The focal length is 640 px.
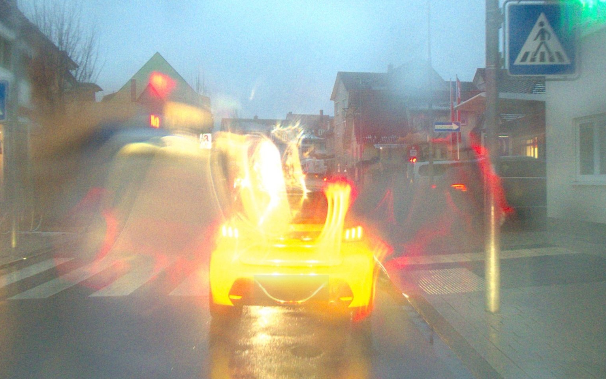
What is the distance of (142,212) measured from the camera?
928 inches

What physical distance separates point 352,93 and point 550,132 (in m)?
51.0

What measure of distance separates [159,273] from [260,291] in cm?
413

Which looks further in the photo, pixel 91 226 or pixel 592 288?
pixel 91 226

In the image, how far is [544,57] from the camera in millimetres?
6780

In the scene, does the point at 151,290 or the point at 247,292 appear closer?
the point at 247,292

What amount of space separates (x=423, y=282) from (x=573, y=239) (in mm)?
4498

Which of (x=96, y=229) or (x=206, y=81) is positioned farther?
(x=206, y=81)

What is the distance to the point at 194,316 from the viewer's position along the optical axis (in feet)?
19.5

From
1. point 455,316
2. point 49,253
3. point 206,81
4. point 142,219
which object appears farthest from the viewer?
point 206,81

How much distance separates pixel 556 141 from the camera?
13.8 meters

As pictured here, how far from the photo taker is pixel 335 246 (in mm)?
6043

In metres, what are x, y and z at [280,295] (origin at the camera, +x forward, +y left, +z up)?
(5.95, 0.21, -0.94)

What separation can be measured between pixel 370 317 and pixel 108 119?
31196 mm

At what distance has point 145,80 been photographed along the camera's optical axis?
68.6 m

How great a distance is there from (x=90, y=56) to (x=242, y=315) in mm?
13299

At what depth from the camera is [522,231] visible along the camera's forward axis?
1412 centimetres

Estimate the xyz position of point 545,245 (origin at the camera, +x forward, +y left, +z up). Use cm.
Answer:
(1167, -441, -97)

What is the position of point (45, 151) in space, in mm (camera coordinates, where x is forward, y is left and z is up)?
(26085, 10563, 1489)

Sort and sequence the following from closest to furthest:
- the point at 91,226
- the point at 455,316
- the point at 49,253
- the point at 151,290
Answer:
the point at 455,316, the point at 151,290, the point at 49,253, the point at 91,226

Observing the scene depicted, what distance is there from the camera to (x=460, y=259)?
10646mm

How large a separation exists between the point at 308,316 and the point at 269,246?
712 millimetres

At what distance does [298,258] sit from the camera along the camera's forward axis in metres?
6.04
